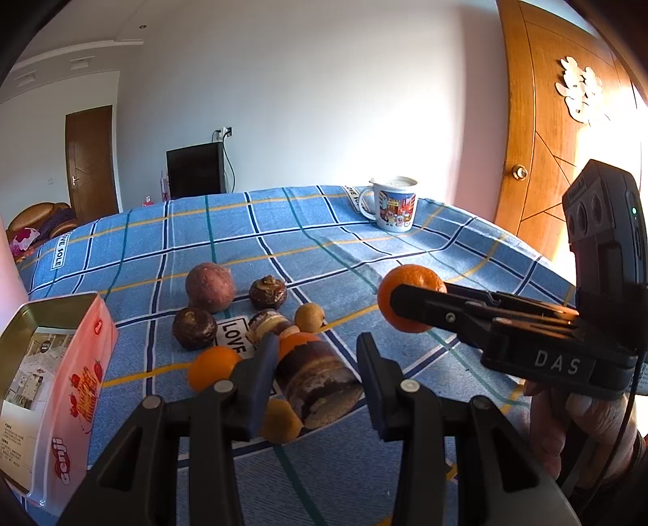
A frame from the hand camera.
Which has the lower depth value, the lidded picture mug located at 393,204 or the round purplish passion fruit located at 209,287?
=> The round purplish passion fruit.
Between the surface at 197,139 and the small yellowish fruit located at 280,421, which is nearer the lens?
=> The small yellowish fruit located at 280,421.
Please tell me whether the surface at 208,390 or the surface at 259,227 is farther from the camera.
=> The surface at 259,227.
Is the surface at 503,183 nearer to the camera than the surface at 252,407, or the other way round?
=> The surface at 252,407.
